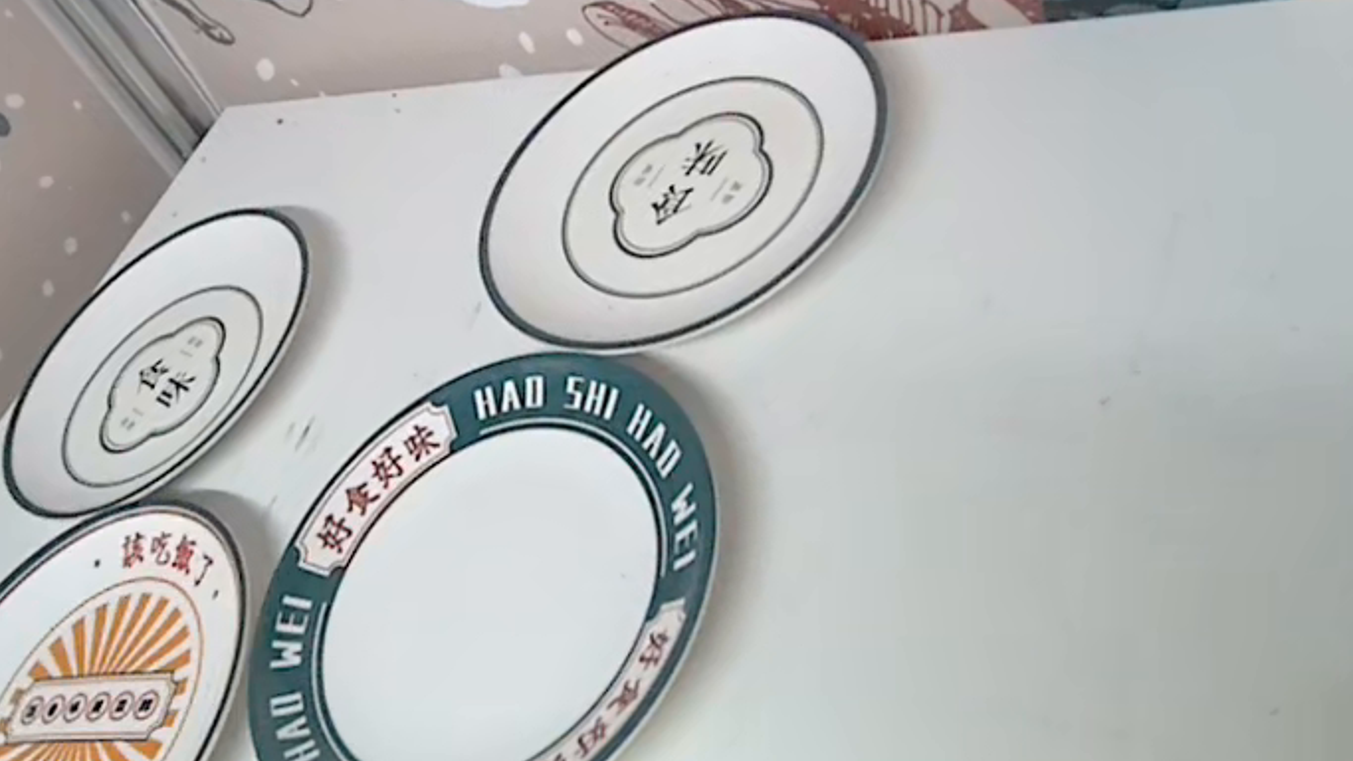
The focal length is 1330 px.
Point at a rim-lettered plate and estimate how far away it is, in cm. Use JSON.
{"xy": [496, 577], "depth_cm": 47.0}
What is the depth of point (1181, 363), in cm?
39.9
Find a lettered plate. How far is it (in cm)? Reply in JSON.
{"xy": [680, 181], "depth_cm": 56.2}
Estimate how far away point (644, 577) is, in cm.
43.6
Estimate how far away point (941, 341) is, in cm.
44.8
